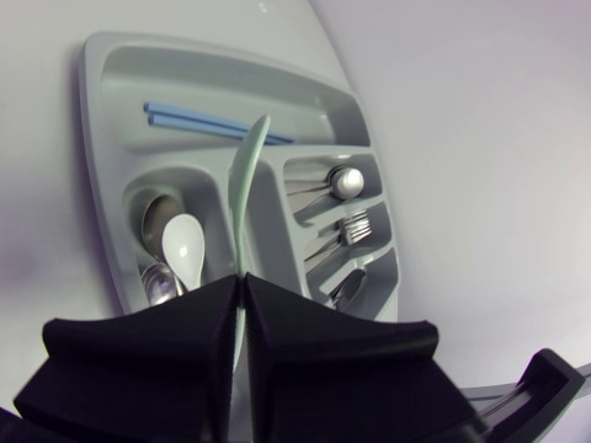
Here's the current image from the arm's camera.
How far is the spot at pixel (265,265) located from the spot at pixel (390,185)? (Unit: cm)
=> 48.4
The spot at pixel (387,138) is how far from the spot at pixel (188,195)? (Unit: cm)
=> 52.6
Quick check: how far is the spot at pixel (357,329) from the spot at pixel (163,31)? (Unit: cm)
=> 25.2
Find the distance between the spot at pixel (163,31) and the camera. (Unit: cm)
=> 17.7
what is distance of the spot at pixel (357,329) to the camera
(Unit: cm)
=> 4.8
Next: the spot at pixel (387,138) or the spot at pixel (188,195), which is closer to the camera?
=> spot at pixel (188,195)
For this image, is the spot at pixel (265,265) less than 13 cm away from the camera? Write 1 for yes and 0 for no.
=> 0
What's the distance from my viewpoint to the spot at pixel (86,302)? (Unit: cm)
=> 11.5
